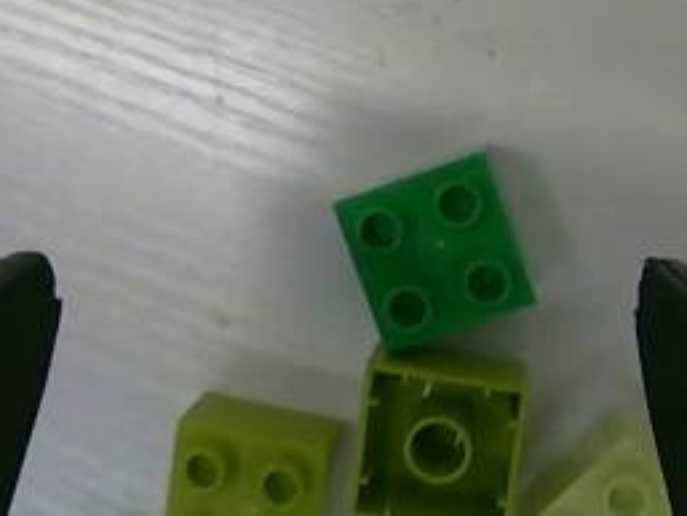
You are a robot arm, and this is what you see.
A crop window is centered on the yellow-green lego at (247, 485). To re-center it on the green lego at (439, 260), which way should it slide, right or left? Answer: right
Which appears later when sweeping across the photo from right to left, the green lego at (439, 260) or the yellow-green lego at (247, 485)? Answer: the yellow-green lego
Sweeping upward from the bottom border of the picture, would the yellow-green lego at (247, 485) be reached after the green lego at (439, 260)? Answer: no
